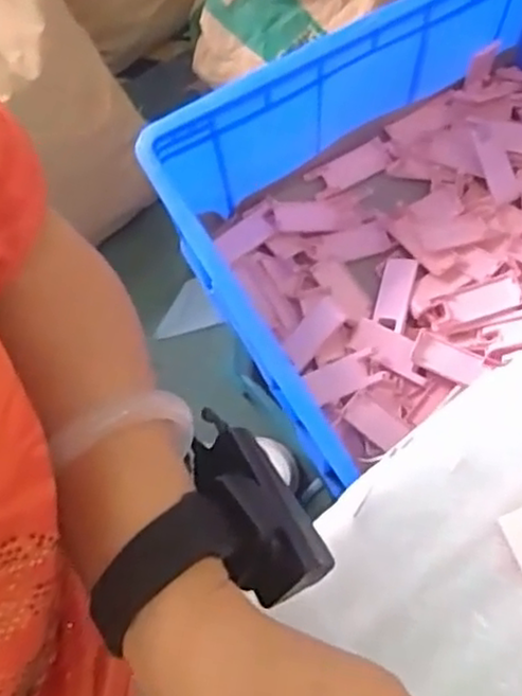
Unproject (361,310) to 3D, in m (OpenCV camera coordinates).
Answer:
(0.116, -0.044, 0.810)

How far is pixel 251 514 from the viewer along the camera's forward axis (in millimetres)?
300

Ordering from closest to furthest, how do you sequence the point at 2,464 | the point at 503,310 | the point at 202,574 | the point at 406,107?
1. the point at 2,464
2. the point at 202,574
3. the point at 503,310
4. the point at 406,107

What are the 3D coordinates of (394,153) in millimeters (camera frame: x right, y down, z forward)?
(166, -241, 858)

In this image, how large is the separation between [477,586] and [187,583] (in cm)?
27.1

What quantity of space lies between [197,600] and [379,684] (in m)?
0.070

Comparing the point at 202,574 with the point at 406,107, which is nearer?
the point at 202,574

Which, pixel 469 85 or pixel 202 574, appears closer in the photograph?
pixel 202 574

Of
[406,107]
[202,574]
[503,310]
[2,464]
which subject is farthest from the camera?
[406,107]

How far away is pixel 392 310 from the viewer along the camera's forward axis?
0.797 metres

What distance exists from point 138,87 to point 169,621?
4.336ft

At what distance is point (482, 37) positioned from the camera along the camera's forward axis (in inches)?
30.88

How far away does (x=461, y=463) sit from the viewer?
0.499m

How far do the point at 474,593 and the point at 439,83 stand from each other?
602 millimetres

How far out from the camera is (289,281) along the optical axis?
2.701 ft

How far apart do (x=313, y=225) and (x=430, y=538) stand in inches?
17.59

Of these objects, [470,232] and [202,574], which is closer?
[202,574]

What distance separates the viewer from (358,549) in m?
0.491

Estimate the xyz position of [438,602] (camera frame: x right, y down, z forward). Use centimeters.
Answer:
(11.6, 16.1, 47.6)

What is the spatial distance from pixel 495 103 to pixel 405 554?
0.603 metres

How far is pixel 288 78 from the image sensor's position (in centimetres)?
67.8

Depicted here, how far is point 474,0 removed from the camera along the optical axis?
0.712 m

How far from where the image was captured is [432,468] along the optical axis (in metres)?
0.501
